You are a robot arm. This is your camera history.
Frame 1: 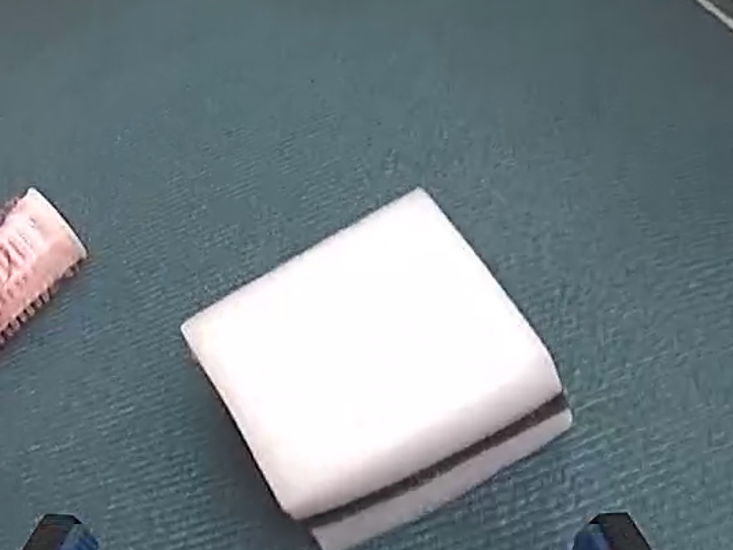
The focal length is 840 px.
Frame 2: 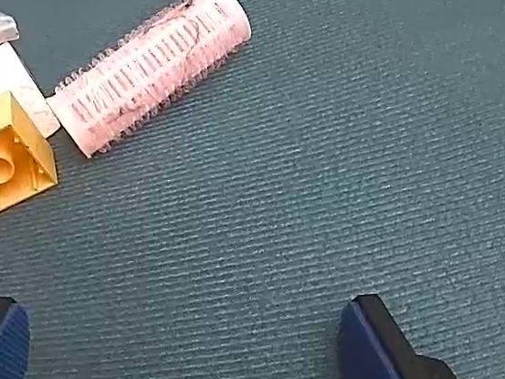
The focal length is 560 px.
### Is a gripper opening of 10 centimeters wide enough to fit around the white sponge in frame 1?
yes

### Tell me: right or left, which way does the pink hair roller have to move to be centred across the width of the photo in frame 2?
right

